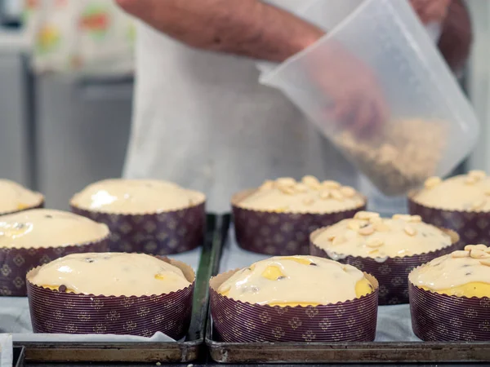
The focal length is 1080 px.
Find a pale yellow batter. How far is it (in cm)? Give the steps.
Location: (110, 275)
Edge pixels: (32, 273), (189, 281)
Size in the image = √((189 − 32)² + (281 − 273)²) = 157 px
Real size ≈ 17.4 cm
Depth = focal length × real size ÷ size in the image = 1080 × 17.4 ÷ 157 = 119.7 cm
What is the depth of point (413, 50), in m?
1.583
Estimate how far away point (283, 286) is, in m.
1.154
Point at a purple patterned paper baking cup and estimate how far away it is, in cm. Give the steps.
Location: (292, 318)
Edge pixels: (212, 316), (376, 321)
Size in the image = √((376 − 212)² + (321 − 316)²) = 164 px
Real size ≈ 17.1 cm
Depth = focal length × real size ÷ size in the image = 1080 × 17.1 ÷ 164 = 112.6 cm
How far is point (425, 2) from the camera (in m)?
1.699
